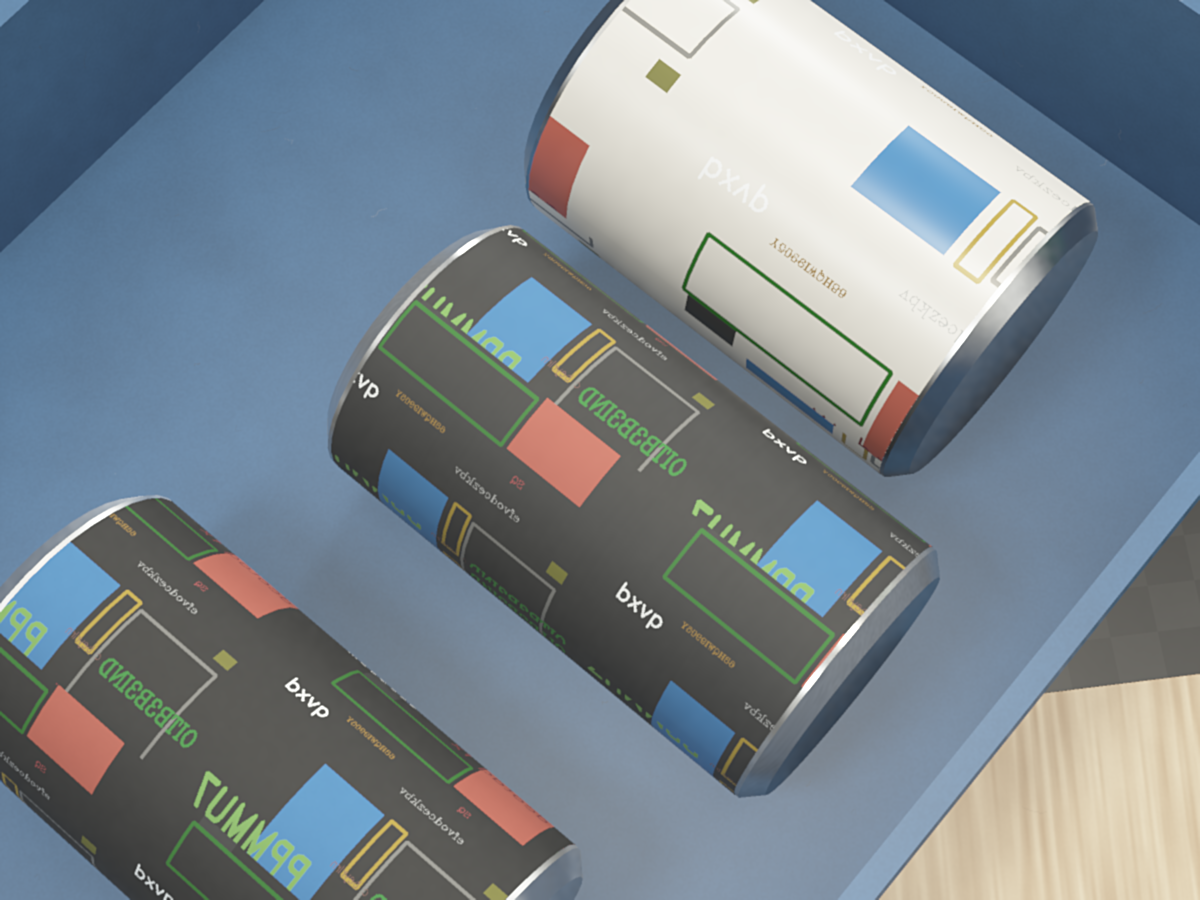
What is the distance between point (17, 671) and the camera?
1.439ft

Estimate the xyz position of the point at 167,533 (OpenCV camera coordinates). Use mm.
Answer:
(-88, 17, 456)

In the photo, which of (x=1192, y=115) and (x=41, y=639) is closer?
(x=41, y=639)

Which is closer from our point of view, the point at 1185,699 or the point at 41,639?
the point at 41,639

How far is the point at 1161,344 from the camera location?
0.532 m

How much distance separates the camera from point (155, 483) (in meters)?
0.519

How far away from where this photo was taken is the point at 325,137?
1.806ft

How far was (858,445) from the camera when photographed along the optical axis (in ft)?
1.588

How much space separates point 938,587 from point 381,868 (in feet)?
0.508

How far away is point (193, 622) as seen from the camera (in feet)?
1.448

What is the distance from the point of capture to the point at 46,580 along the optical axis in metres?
0.441

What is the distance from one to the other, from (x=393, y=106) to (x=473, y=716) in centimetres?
15.5

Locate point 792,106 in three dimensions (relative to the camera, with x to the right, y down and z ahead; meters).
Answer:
(0.040, -0.072, 0.470)

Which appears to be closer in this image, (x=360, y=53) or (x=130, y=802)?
(x=130, y=802)

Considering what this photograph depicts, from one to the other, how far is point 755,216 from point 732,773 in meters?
0.115

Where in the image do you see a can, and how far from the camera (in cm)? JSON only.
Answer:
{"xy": [627, 505], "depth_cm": 44.9}

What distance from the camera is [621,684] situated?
0.462 meters

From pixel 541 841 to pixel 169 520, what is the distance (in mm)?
101
